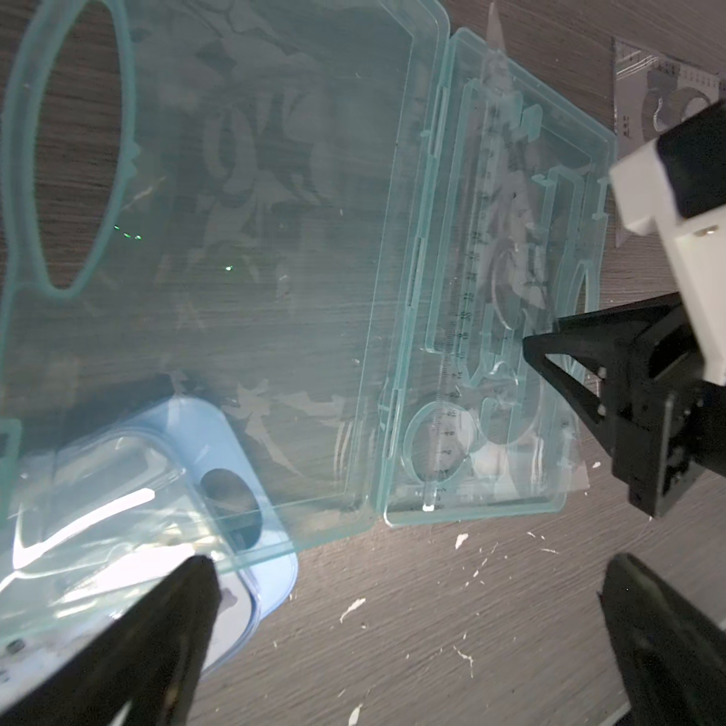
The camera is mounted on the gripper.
For alignment with the light-blue plastic ruler-set tray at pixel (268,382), is a rightward move of the end effector required? True or false? -> False
remaining end effector advance to the light-blue plastic ruler-set tray? -> Roughly 103 mm
